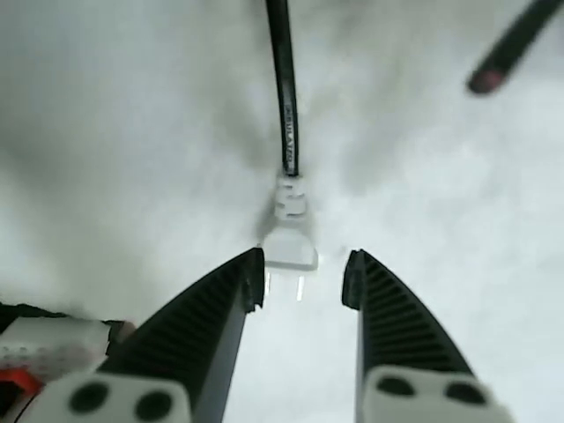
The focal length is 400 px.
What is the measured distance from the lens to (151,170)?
143mm

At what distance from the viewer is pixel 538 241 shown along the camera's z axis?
0.435ft

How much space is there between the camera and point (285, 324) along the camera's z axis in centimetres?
17.8

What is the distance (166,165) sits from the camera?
0.460 ft

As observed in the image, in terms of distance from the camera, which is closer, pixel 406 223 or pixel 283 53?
pixel 283 53

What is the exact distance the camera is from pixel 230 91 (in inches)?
4.76

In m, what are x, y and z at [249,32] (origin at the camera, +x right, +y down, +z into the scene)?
(-0.011, -0.050, 0.110)

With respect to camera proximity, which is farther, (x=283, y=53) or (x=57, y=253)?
(x=57, y=253)

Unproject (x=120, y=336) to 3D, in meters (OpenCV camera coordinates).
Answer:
(-0.083, 0.061, 0.196)

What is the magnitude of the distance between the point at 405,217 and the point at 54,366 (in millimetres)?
181

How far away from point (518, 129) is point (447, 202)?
2.9cm

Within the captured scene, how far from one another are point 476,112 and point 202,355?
0.096 metres

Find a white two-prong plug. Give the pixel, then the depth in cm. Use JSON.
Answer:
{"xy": [287, 232], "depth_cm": 14.6}

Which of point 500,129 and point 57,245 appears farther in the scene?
point 57,245

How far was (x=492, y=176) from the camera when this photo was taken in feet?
0.402

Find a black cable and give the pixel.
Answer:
[282, 88]

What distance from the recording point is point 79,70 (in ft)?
0.411

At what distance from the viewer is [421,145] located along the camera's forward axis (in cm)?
12.1

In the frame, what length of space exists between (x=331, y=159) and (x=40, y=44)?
0.318ft
